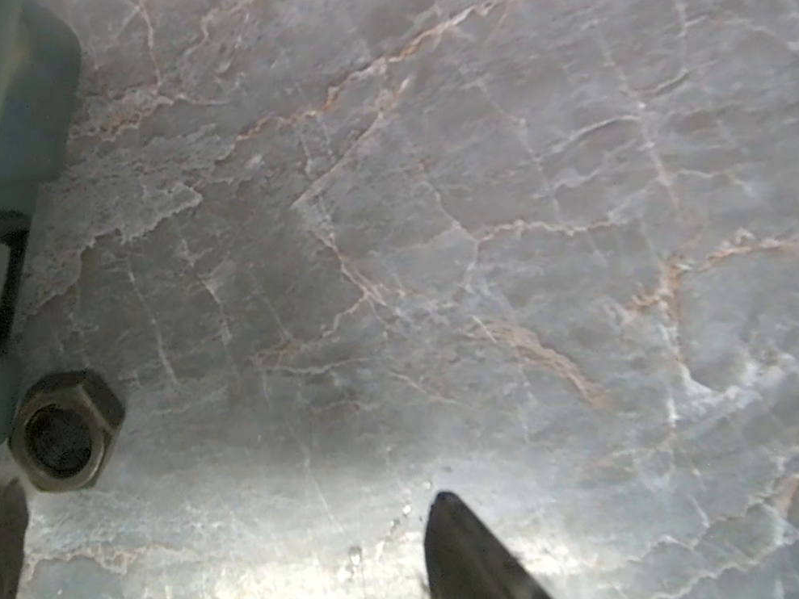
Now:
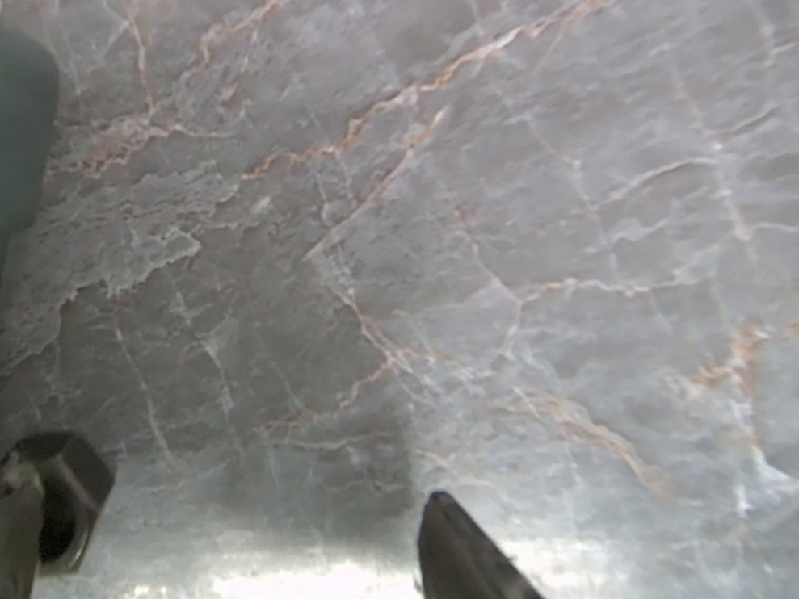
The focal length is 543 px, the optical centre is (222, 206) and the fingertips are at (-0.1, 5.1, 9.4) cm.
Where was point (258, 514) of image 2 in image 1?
[253, 432]
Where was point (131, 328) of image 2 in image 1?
[142, 271]
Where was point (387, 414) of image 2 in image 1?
[364, 342]
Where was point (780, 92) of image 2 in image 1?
[693, 59]
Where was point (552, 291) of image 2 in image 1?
[504, 231]
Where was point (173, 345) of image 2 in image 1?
[178, 285]
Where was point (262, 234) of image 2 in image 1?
[254, 187]
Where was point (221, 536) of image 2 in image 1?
[221, 452]
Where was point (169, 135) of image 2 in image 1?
[174, 103]
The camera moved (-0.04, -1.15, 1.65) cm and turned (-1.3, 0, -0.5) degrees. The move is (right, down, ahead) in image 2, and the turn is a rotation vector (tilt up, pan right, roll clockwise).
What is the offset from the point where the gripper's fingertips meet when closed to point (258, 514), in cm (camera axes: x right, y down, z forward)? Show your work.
In image 1: (253, 432)
Lens distortion: small
Corrected for the turn = (253, 432) rotated by (1.3, 0, 0.5) degrees = (251, 418)
Parallax in y = 418 − 514 = -96 px
Pixels from centre = 418 − 206 = 212 px
Depth = (focal length × move down − pixels from centre × move ahead) / parallax = (543 × (-1.15) − 212 × 1.65) / (-96) = (-624.45 − 349.8) / (-96) = -974.25 / (-96) = 10.1 cm
Right of the camera ≈ 0.7 cm
Down from the camera ≈ 5.4 cm
From the fingertips = (right, down, depth) − fingertips = (0.7, 5.4, 10.1) − (-0.1, 5.1, 9.4) = (0.8, 0.3, 0.7) cm
Would closing now pinch that exact spot? yes
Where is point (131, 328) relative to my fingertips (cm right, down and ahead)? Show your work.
In image 1: (142, 271)
Lens distortion: small
Corrected for the turn = (142, 271) rotated by (1.3, 0, 0.5) degrees = (142, 258)
Parallax in y = 258 − 328 = -70 px
Pixels from centre = 258 − 206 = 52 px
Depth = (focal length × move down − pixels from centre × move ahead) / parallax = (543 × (-1.15) − 52 × 1.65) / (-70) = (-624.45 − 85.8) / (-70) = -710.25 / (-70) = 10.1 cm
Right of the camera ≈ -1.7 cm
Down from the camera ≈ 2.1 cm
From the fingertips = (right, down, depth) − fingertips = (-1.7, 2.1, 10.1) − (-0.1, 5.1, 9.4) = (-1.6, -3.0, 0.7) cm
Would closing now pinch that exact spot? no
